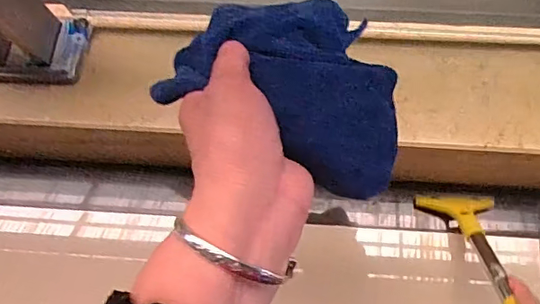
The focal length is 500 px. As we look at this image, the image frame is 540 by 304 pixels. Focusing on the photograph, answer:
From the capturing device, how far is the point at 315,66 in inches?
11.69

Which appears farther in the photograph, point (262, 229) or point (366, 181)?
point (366, 181)

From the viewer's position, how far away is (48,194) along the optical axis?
2.847 ft

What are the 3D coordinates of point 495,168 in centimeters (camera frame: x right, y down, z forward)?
(26.4, 1.9, 55.4)

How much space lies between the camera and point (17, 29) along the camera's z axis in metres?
0.592

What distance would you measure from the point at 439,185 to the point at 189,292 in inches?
19.52

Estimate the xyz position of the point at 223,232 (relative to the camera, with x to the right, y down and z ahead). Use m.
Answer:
(-0.020, 0.036, 0.224)

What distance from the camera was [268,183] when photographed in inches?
9.22

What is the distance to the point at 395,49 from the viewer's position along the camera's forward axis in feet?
1.880

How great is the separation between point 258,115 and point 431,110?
352mm

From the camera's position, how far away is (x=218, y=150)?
0.773 feet

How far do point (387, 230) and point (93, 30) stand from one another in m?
0.453

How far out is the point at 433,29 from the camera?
57.9 cm

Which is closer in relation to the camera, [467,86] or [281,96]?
[281,96]

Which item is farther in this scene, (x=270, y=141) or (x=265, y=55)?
(x=265, y=55)

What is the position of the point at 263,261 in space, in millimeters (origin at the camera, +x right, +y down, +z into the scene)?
(-2, 50, 230)

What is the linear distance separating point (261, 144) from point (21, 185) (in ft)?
2.227

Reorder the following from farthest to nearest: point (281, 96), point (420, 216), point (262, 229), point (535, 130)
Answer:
1. point (420, 216)
2. point (535, 130)
3. point (281, 96)
4. point (262, 229)

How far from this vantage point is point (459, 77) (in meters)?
0.555

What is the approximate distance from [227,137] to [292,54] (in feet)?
0.281

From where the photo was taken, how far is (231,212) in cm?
22.6

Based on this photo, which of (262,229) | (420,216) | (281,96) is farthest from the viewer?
(420,216)

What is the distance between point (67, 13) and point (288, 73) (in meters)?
0.443
